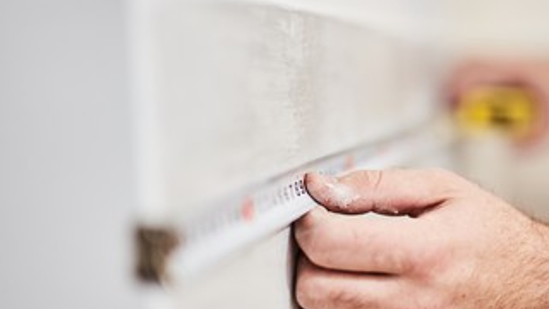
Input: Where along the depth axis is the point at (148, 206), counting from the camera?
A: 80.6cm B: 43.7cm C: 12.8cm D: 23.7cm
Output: A: 80.6cm
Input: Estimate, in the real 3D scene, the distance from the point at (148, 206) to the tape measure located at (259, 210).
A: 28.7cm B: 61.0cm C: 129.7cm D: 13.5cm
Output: D: 13.5cm
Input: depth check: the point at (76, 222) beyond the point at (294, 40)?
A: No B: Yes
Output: A: No
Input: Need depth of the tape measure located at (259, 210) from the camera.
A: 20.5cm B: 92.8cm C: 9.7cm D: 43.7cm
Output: B: 92.8cm
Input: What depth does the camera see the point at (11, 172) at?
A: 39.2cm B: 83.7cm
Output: B: 83.7cm
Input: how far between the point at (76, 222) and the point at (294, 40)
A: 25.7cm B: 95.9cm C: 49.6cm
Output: A: 25.7cm
